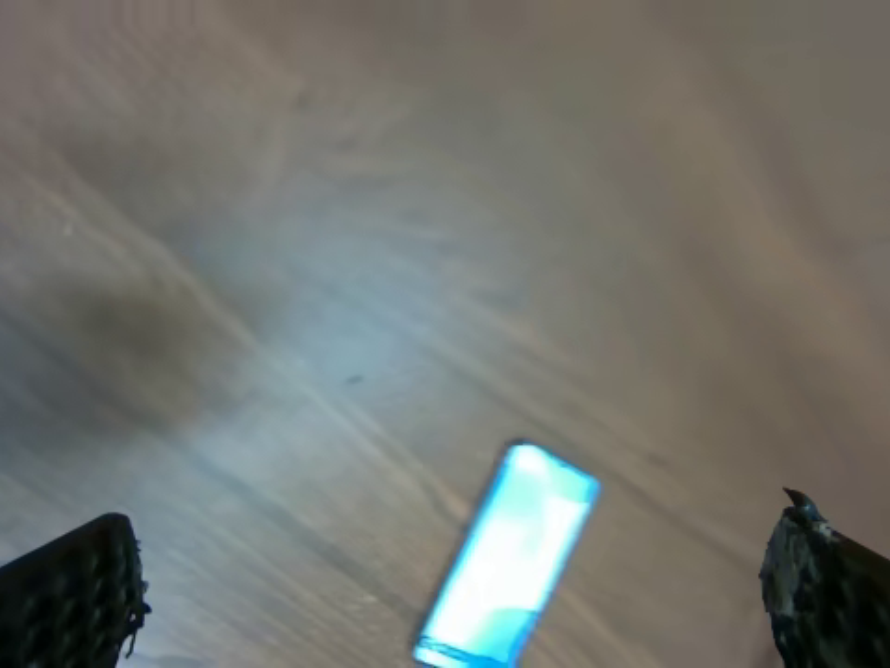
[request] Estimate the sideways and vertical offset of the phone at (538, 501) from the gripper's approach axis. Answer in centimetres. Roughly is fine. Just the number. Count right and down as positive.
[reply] (7, 22)
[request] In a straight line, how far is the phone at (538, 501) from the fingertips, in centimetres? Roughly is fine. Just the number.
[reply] 35
